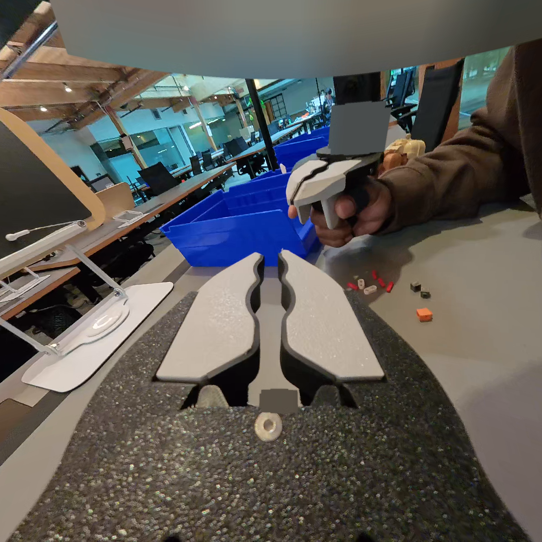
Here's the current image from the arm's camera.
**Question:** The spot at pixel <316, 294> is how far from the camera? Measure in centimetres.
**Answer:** Close to 9.3 cm.

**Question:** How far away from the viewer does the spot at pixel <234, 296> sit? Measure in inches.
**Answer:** Maybe 3.6 in.

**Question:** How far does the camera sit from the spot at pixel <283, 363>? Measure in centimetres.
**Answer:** Its depth is about 7.6 cm.

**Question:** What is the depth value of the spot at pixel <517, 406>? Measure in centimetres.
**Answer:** 14.8 cm.

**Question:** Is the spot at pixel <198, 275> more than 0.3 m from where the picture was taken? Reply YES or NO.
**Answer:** YES.

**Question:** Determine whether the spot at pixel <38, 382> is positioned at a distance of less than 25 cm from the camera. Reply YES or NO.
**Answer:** NO.

